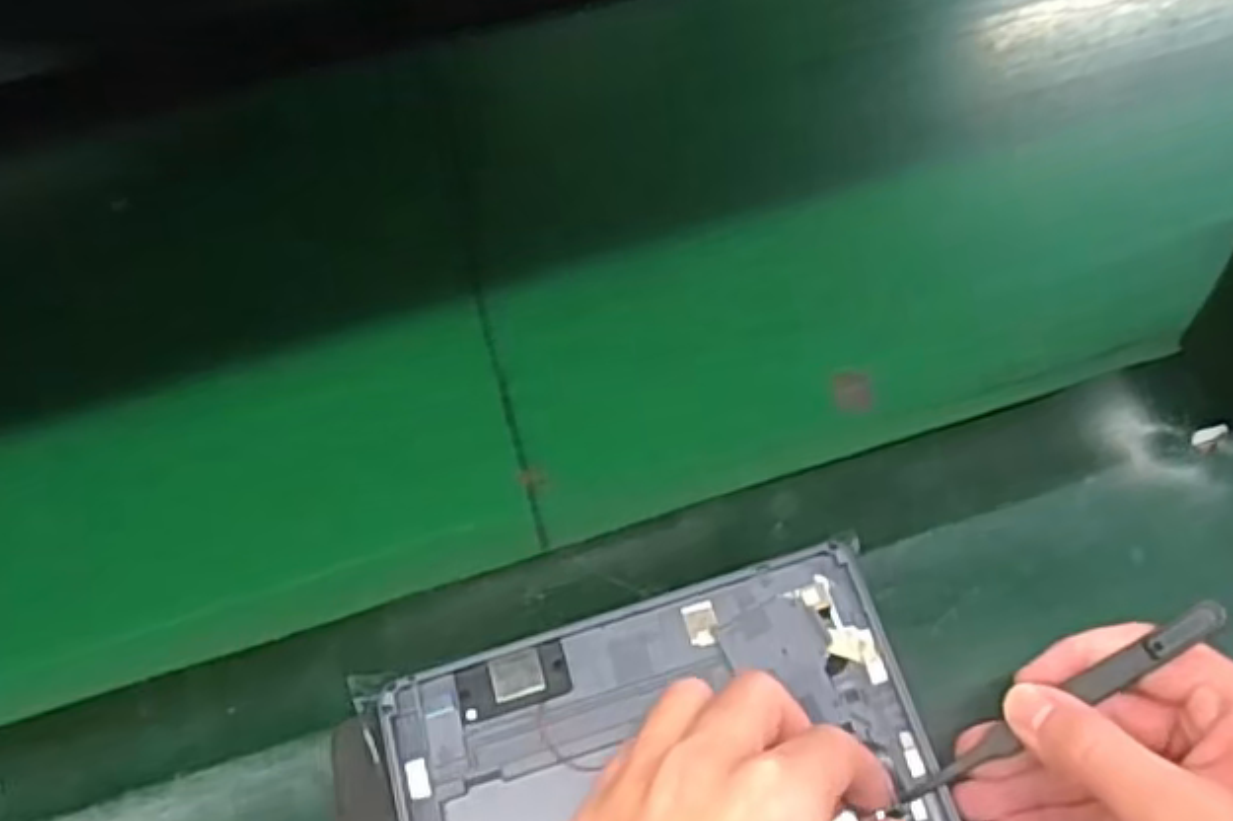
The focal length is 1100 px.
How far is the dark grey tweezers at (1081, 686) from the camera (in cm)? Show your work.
Edges: (896, 800), (1224, 609)
True size across the line of sight: about 11.6 cm
Apparent size = sqrt((1224 - 896)^2 + (800 - 609)^2) = 380 px
Distance from the camera = focal length * true size / apparent size = 1100 * 11.6 / 380 = 33.6 cm
